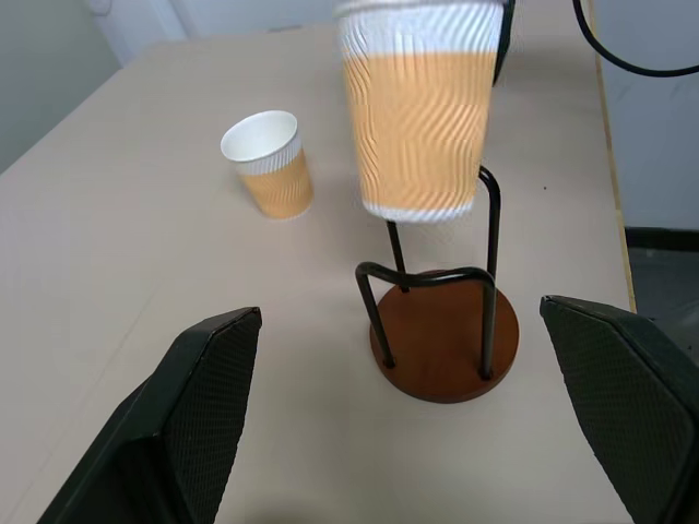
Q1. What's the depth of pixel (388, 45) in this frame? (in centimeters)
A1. 16.5 cm

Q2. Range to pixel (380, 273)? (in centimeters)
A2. 21.2 cm

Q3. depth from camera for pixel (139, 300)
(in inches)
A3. 15.4 in

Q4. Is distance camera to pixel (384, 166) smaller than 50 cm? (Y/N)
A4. Y

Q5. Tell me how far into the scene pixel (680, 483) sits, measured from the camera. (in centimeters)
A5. 6.2 cm

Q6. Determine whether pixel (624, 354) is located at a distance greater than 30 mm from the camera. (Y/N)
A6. Y

